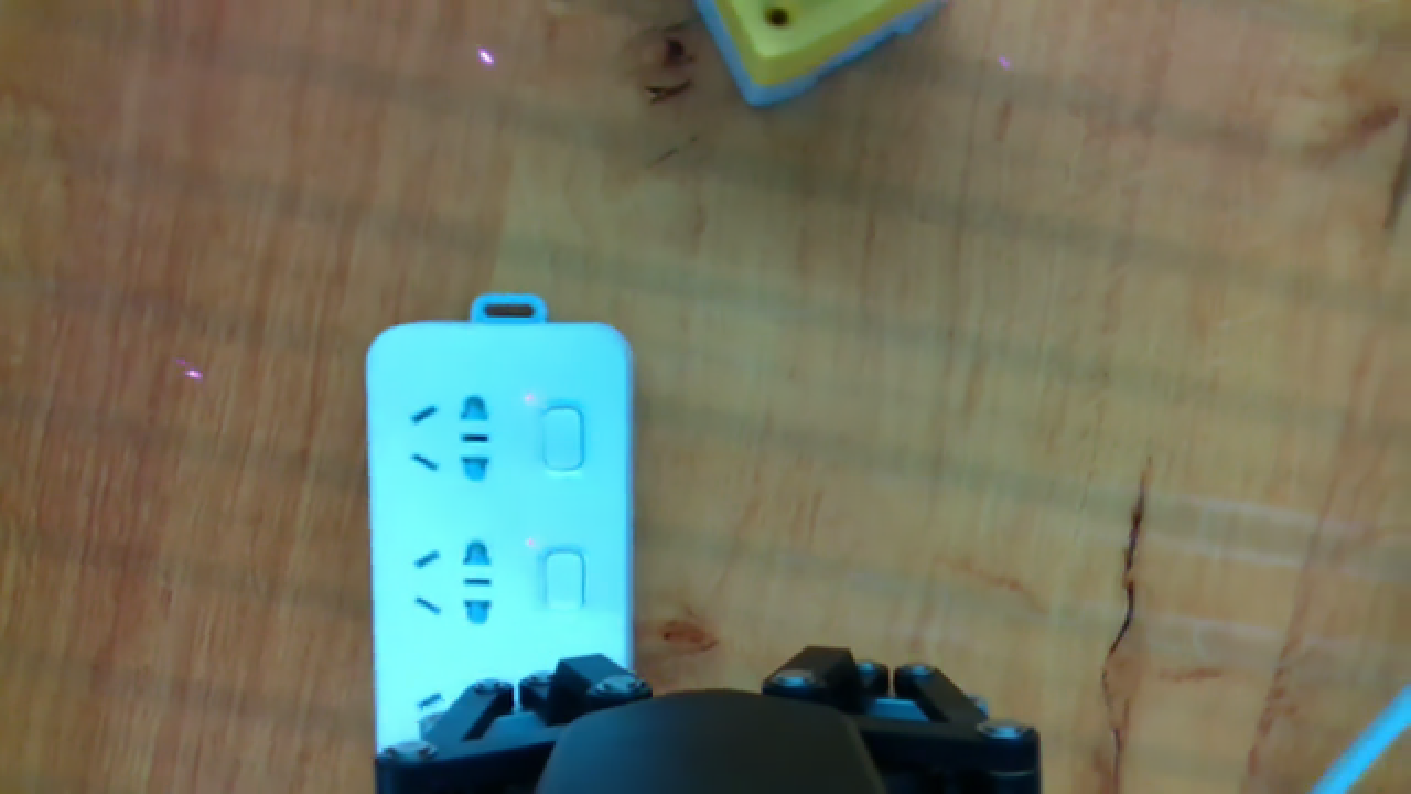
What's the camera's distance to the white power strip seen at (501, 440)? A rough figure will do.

approximately 29 centimeters

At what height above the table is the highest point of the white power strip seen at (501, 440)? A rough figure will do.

approximately 3 centimeters

